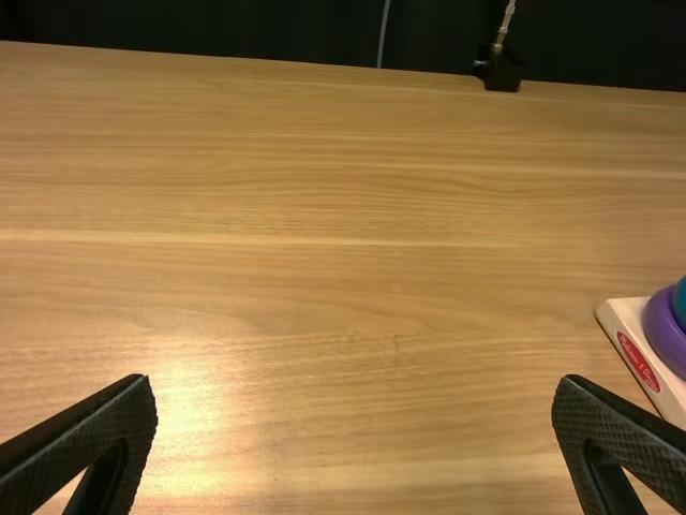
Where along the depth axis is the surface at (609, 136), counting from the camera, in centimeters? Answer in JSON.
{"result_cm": 49}
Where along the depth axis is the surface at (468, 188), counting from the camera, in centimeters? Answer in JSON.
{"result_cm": 38}
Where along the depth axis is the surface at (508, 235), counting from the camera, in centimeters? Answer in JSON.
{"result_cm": 34}
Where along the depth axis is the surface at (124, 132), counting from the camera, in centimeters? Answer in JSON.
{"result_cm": 39}
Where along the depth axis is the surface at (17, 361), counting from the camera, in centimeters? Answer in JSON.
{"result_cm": 22}
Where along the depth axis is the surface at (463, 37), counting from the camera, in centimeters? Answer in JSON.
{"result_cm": 56}
